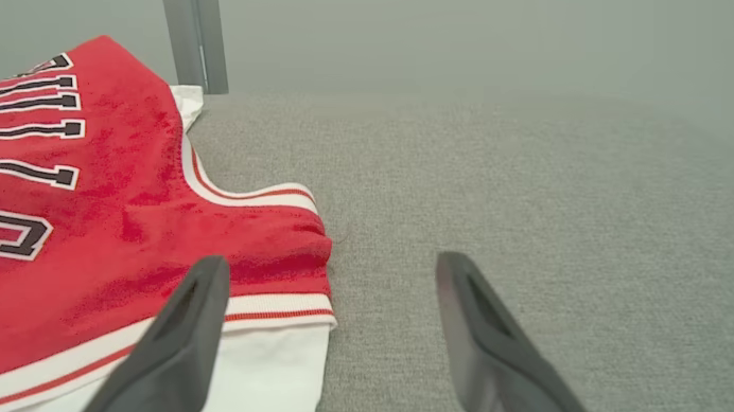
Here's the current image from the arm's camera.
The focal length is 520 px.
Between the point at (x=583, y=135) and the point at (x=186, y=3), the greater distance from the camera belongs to the point at (x=186, y=3).
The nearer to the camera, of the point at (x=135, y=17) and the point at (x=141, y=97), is the point at (x=141, y=97).
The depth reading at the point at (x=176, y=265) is 8.6 inches.
